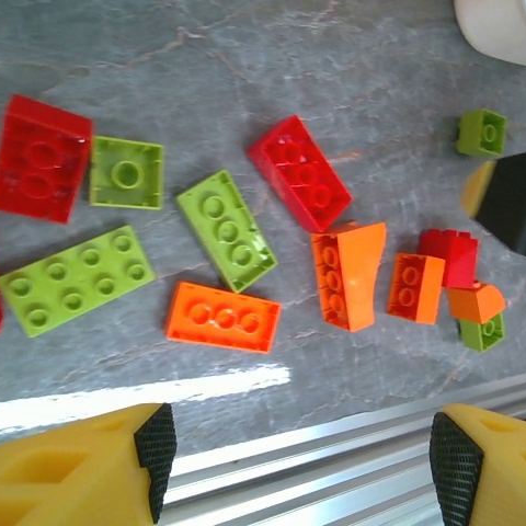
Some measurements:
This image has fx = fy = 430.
Operator: The gripper should point straight at the red lego at 45,139. How far must it move in each in-plane direction? (Unit: centimetres) No need to be exact.
Robot: 11 cm to the left; 4 cm up.
Operator: How far does the hand need to go straight ahead to be even with the yellow-green plastic brick at 47,293? (Unit: centimetres) No need to be exact.
Robot: 10 cm.
Operator: What left-right shift would put the TCP in line with the yellow-green plastic brick at 47,293? (Unit: centimetres) No need to be exact.
Robot: 12 cm to the left.
